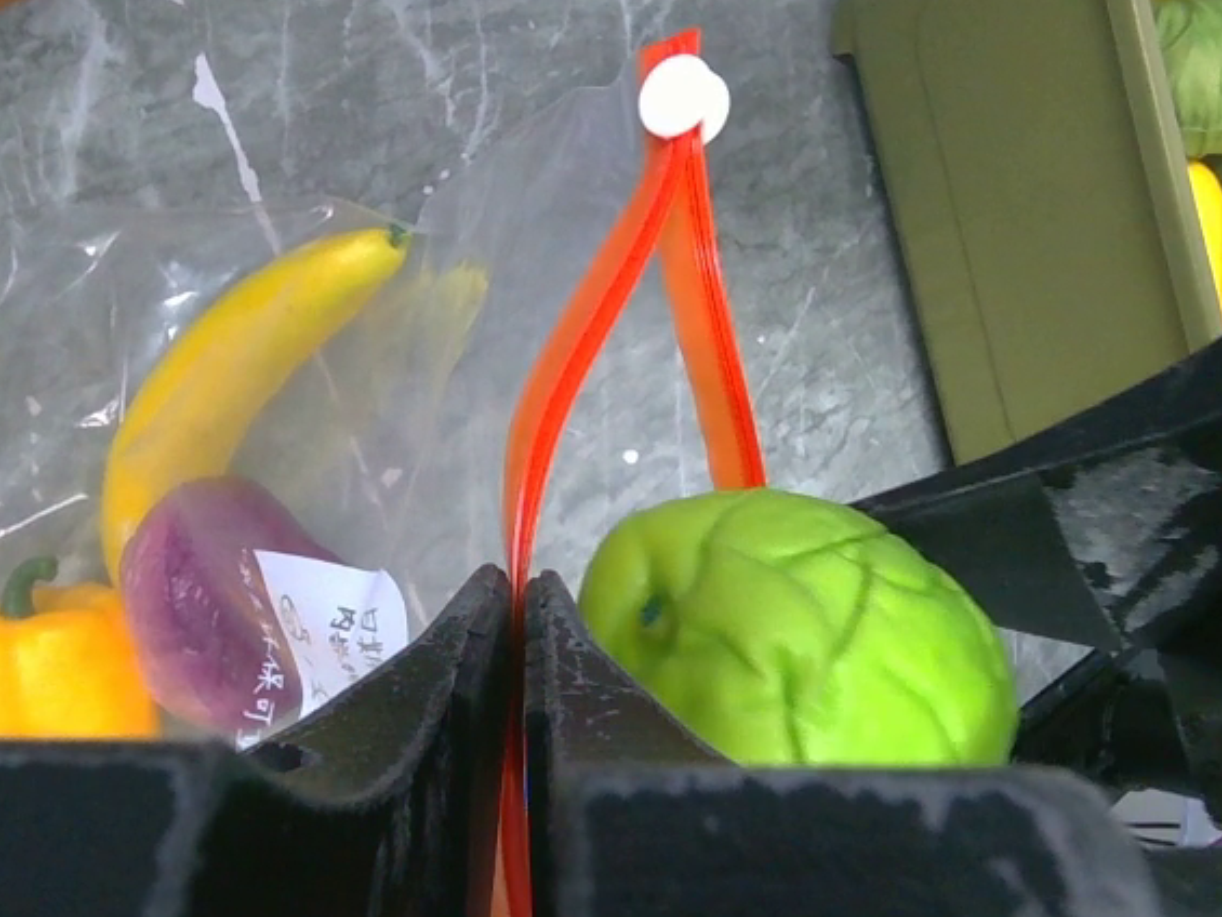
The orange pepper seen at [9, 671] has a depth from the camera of 0.25 m.
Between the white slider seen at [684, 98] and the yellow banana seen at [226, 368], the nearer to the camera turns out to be the white slider.
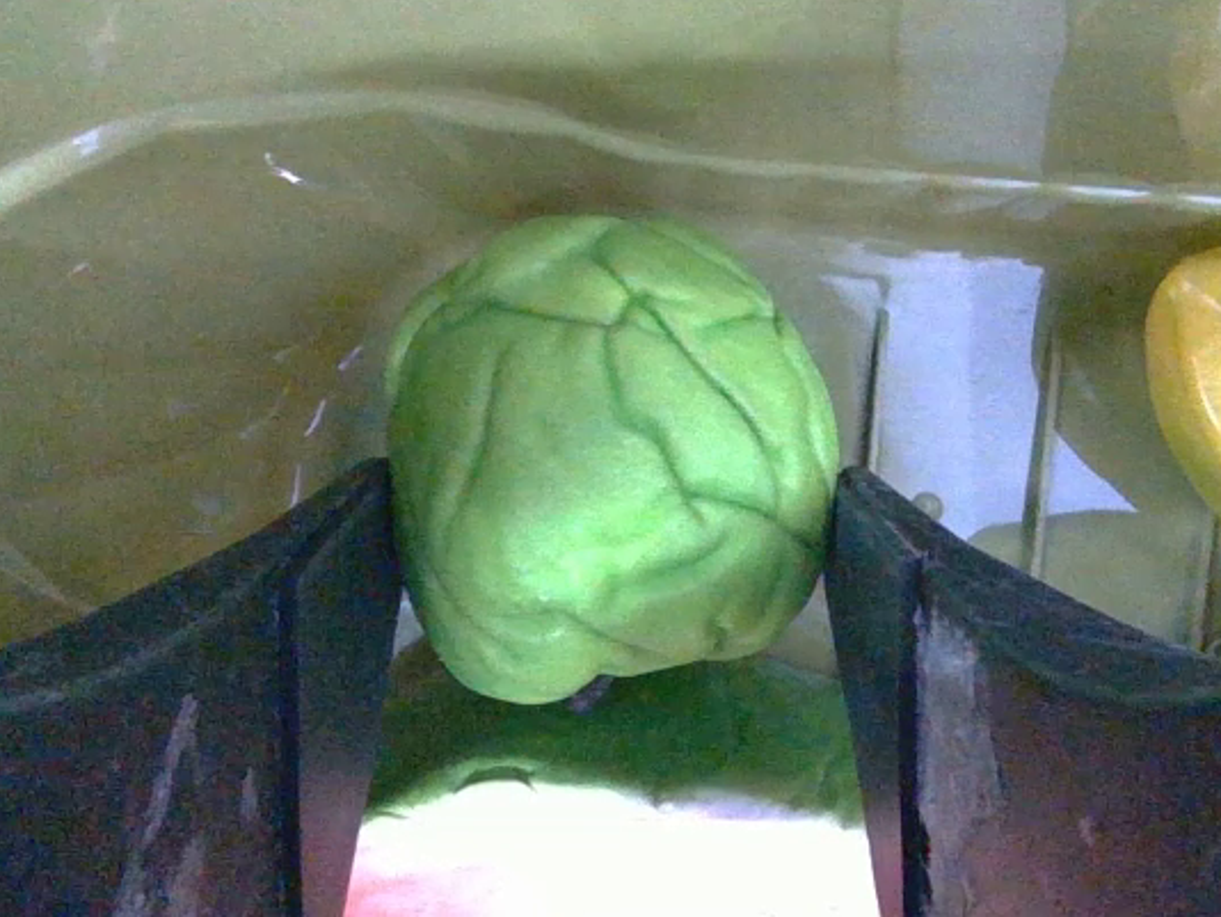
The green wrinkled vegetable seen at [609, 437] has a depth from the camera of 0.12 m.
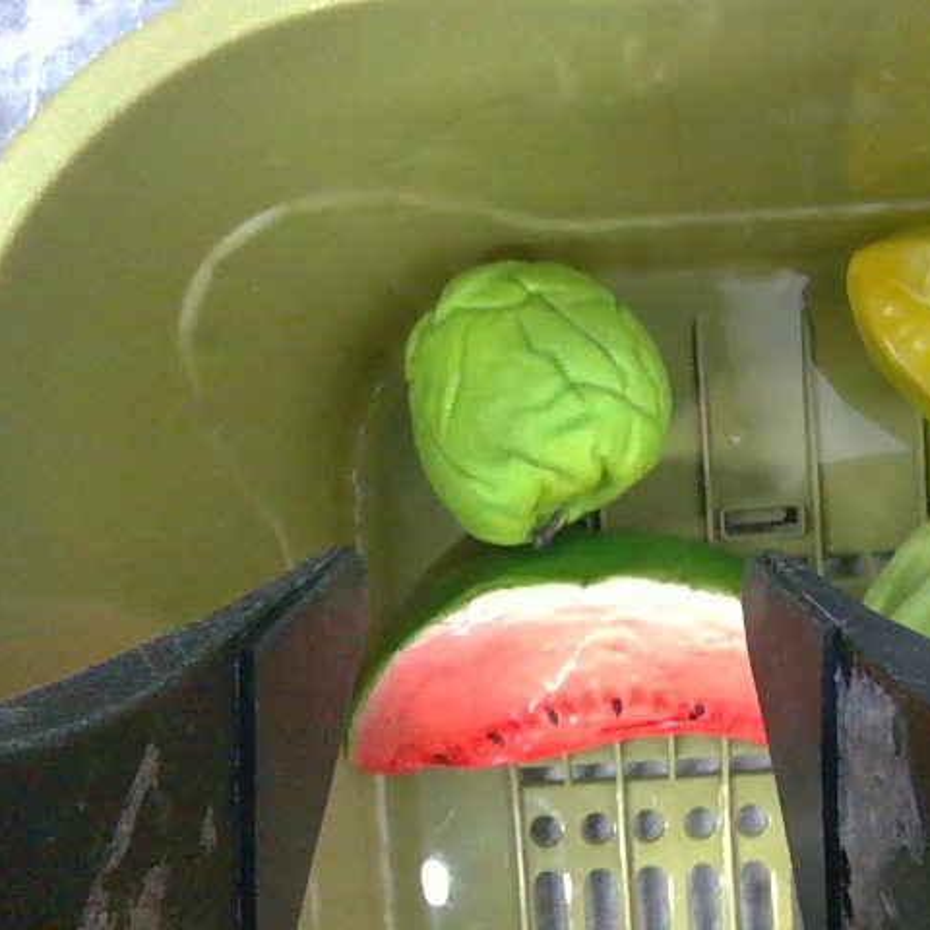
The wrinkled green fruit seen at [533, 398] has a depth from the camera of 0.19 m.
